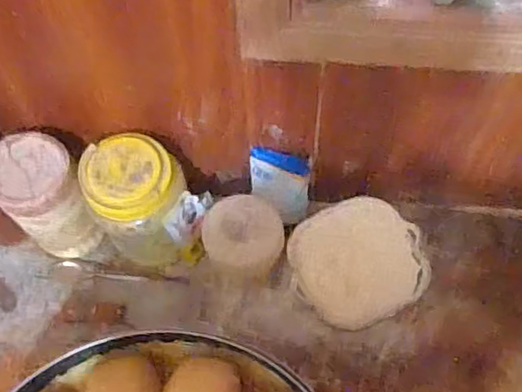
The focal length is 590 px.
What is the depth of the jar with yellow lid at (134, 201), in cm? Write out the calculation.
Opposite edges: (102, 138), (185, 266)
Actual size: about 22.1 cm
Apparent size = sqrt((185 - 102)^2 + (266 - 138)^2) = 153 px
Depth = focal length * actual size / apparent size = 590 * 22.1 / 153 = 85.2 cm
